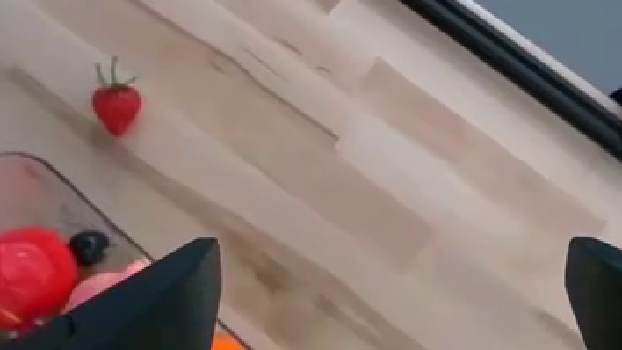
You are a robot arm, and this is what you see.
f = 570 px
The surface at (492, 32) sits 0.447 metres from the camera.
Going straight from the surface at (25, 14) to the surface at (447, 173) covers 0.337 metres.
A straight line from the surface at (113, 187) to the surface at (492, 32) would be 0.310 metres long.
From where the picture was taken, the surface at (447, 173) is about 0.432 metres away.
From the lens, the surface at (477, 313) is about 0.407 metres away.
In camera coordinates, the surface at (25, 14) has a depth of 0.440 metres.
